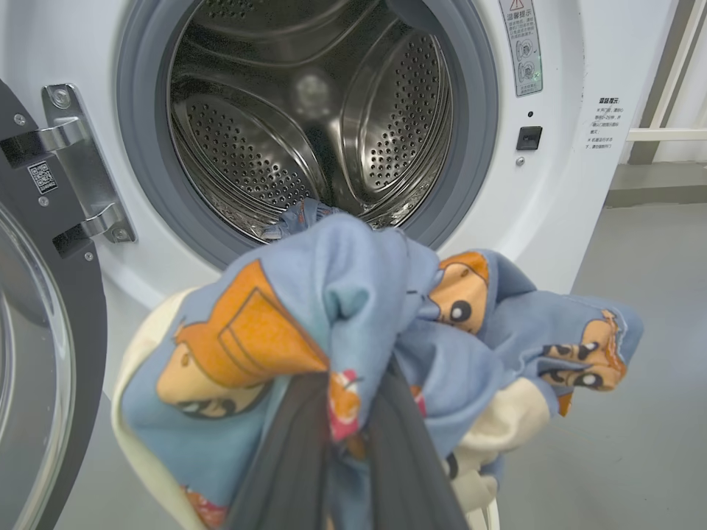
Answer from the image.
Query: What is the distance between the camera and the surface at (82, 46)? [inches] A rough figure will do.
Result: 10 inches.
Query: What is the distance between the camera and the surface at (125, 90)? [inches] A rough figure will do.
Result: 11 inches.
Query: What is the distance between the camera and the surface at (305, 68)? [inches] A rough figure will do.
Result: 23 inches.
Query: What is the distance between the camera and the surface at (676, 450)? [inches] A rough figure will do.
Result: 21 inches.
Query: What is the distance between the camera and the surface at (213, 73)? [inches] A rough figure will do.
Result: 22 inches.
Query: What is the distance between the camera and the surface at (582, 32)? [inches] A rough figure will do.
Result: 11 inches.
